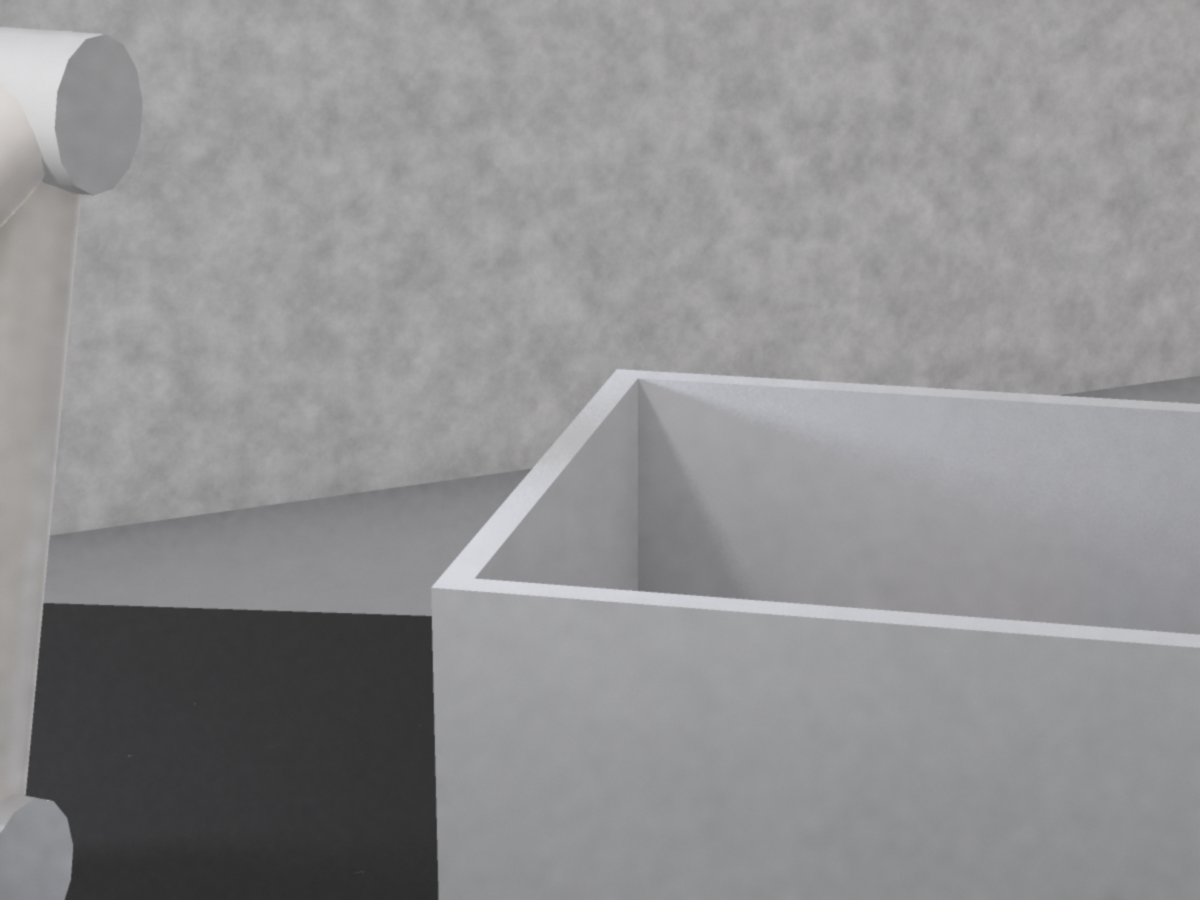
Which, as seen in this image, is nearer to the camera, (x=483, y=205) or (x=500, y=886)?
(x=500, y=886)

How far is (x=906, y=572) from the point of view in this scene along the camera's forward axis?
131.3 cm

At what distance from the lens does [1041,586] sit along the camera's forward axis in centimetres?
130.0

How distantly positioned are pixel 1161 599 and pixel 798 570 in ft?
0.539

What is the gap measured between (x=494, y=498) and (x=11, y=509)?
3.762 m

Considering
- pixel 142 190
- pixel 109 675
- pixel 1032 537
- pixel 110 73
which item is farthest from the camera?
pixel 142 190

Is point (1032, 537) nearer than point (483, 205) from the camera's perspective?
Yes

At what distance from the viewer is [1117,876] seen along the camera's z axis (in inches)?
40.26

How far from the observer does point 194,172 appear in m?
4.567

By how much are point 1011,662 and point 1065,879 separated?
0.276 feet

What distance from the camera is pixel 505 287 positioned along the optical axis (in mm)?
4845

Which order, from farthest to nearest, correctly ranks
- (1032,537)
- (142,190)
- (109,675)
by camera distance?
(142,190)
(109,675)
(1032,537)

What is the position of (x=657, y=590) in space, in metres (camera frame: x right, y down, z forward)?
(0.027, 0.066, 1.344)

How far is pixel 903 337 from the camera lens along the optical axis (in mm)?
5195

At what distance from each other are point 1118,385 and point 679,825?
4.472 m

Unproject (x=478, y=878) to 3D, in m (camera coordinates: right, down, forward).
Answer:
(-0.046, 0.161, 1.083)

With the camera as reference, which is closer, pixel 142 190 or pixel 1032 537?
pixel 1032 537

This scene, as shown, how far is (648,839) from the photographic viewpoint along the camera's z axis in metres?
1.061

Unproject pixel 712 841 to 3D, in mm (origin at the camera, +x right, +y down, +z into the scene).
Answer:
(41, 143, 1056)

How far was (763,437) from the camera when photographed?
1.310m

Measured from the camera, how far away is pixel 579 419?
125.4cm

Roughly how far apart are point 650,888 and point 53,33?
0.381 metres

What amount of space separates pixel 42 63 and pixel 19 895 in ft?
0.989
